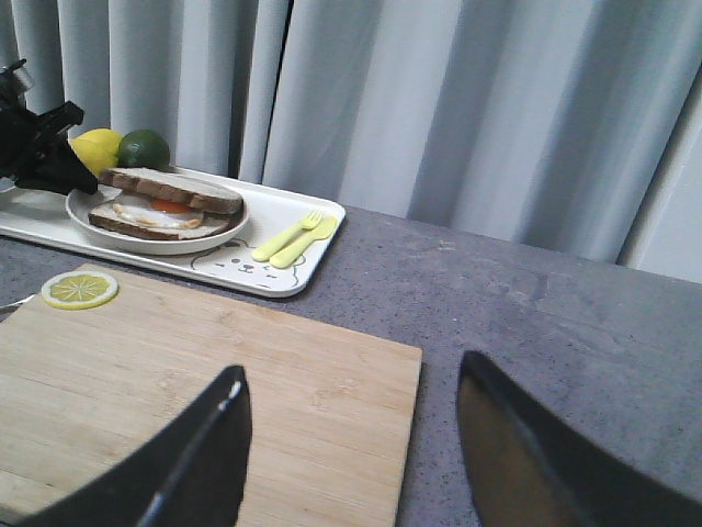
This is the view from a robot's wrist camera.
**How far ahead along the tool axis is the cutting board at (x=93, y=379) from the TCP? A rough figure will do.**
23 centimetres

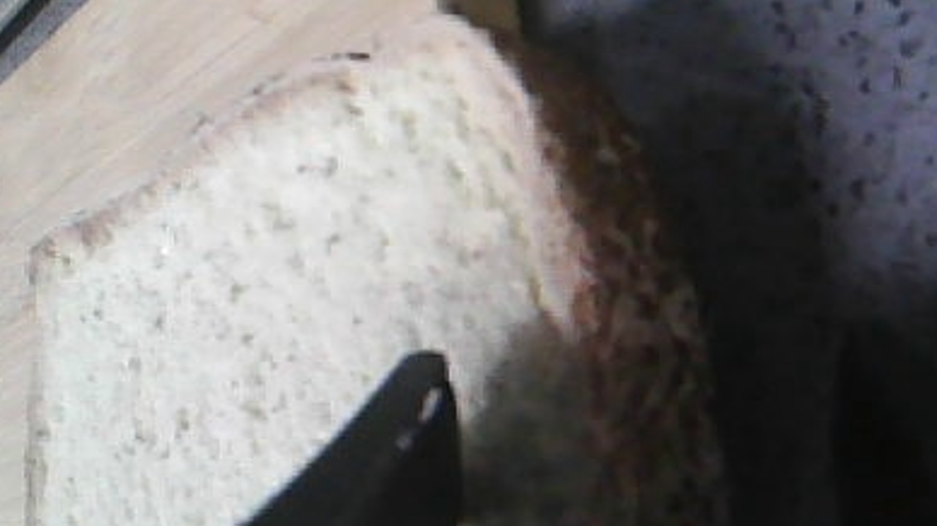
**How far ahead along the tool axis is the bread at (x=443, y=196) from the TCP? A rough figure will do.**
3 centimetres

